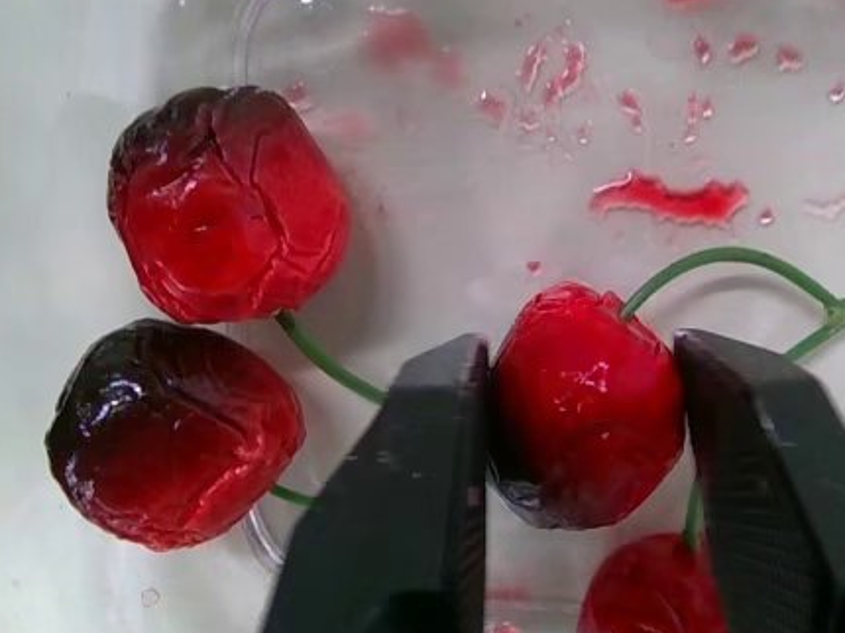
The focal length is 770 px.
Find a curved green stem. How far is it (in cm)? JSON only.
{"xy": [763, 264], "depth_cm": 11.6}
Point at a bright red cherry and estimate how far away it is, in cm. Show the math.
Position in the image: (226, 201)
Edge pixels: (177, 94), (275, 313)
Size in the image = sqrt((275 - 177)**2 + (313 - 94)**2) = 240 px
Physical size ~ 3.1 cm
Depth = focal length * physical size / size in the image = 770 * 3.1 / 240 = 9.9 cm
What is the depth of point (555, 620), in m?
0.118
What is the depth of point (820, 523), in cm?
6.2
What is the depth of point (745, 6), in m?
0.112
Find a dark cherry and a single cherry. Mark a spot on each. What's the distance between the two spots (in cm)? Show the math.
Dark cherry: at (171, 435), depth ~ 10.2 cm
Single cherry: at (586, 423), depth ~ 8.9 cm
Offset across the image ~ 5.4 cm
Depth offset = 10.2 - 8.9 = 1.3 cm
Straight-line distance = sqrt(offset across the image**2 + depth offset**2) = sqrt(5.4**2 + 1.3**2) = 5.6 cm
